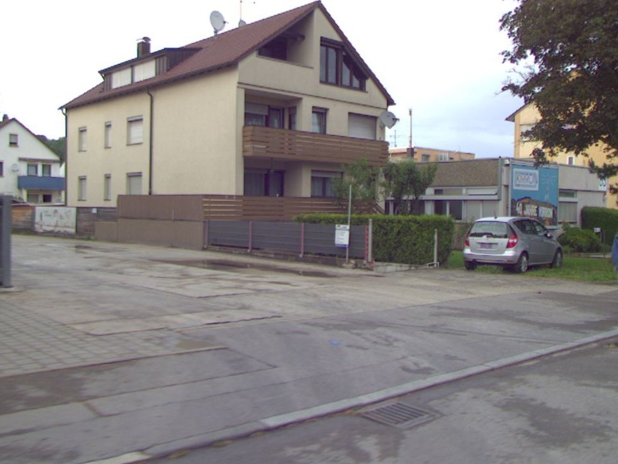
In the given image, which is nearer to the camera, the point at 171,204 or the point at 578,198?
the point at 171,204

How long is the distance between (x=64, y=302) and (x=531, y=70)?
65.3ft

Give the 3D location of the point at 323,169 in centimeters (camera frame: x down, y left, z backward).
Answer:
(-266, -61, -2829)

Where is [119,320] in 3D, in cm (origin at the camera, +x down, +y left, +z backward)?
(113, 252, -837)

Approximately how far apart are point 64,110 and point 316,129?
16623mm

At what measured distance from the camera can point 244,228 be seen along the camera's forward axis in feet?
71.0

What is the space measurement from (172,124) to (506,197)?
1715 cm

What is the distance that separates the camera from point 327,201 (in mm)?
28177

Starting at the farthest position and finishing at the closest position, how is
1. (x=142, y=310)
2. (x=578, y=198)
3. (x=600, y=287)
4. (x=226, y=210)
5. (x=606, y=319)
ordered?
(x=578, y=198), (x=226, y=210), (x=600, y=287), (x=606, y=319), (x=142, y=310)

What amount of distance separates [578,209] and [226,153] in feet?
74.3

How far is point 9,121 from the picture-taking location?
177 feet

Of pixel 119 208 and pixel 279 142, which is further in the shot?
pixel 119 208

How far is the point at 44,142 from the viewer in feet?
184

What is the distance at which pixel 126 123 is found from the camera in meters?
30.9

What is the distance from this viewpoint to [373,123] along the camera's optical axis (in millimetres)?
30523

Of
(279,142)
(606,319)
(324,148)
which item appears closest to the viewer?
(606,319)

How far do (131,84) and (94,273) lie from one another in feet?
58.1

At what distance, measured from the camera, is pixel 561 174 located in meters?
35.8

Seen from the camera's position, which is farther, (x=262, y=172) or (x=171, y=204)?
(x=262, y=172)

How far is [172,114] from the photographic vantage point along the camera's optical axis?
27881 mm

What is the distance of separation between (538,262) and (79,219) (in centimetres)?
2156

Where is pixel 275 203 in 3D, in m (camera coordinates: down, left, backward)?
(-1.06, 1.34, -25.00)

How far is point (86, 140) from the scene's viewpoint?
3413 cm
